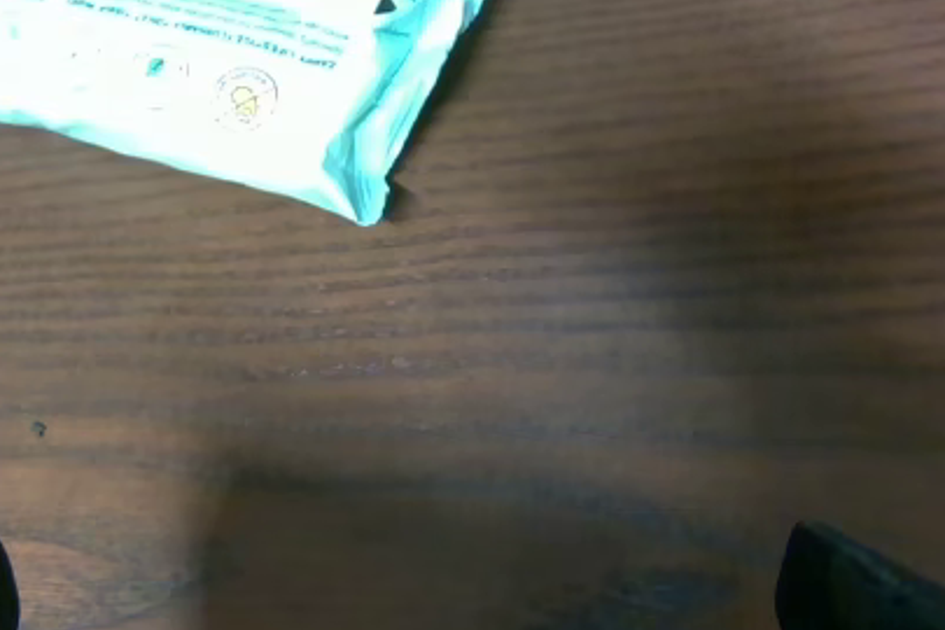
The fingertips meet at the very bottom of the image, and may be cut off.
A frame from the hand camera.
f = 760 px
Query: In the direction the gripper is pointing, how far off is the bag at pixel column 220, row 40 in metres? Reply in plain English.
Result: Around 0.078 meters forward.
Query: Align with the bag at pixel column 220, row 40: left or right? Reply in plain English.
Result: left
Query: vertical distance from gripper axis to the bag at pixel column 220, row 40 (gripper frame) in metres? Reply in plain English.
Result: 0.061 meters up in the wrist view.
